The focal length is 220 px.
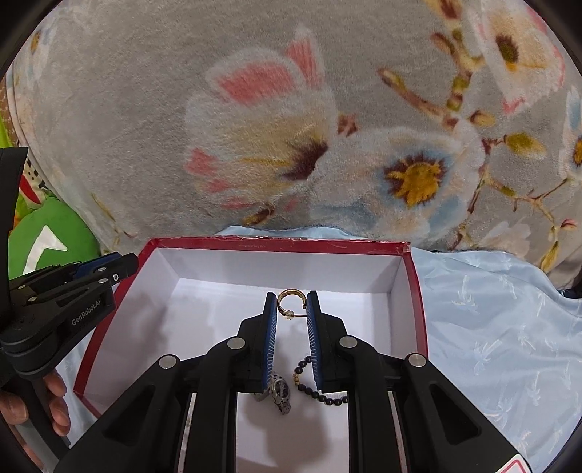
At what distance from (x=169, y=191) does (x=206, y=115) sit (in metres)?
0.13

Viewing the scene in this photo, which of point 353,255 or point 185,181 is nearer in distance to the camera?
point 353,255

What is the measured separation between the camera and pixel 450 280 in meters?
0.24

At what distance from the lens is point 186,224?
315 millimetres

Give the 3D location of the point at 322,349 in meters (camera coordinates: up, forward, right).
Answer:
(-0.038, 0.074, 0.010)

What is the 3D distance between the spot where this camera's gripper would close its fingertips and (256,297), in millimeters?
167

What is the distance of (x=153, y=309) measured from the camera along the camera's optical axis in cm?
27.0

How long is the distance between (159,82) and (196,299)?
28.0 centimetres

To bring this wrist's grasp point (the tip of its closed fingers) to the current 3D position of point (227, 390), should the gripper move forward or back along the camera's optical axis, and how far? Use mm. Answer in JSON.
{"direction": "back", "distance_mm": 77}

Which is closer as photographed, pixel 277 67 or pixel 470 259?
pixel 277 67

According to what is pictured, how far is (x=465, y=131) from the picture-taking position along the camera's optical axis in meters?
0.15

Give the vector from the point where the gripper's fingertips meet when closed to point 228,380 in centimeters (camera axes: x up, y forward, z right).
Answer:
(-0.4, -7.3, -2.0)

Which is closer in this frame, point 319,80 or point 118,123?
point 319,80

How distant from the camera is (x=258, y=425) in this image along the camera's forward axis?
17.2 centimetres

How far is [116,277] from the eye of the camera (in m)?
0.13

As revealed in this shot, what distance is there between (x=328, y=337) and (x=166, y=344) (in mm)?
268

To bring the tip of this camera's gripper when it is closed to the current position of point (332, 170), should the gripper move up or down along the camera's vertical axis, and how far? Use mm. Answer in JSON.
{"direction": "up", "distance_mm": 113}

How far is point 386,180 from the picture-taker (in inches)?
8.58

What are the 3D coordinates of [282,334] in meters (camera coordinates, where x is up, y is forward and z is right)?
(-0.103, 0.245, -0.012)

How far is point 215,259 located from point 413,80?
28.9cm

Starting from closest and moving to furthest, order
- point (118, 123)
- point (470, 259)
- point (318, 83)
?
point (318, 83) < point (118, 123) < point (470, 259)

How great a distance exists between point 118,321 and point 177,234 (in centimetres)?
17.3

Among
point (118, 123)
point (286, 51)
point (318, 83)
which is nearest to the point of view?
point (286, 51)

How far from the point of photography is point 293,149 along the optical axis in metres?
0.21

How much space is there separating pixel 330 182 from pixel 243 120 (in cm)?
11.0

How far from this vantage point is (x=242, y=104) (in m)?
0.17

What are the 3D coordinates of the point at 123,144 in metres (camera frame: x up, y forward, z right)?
(0.127, 0.206, -0.214)
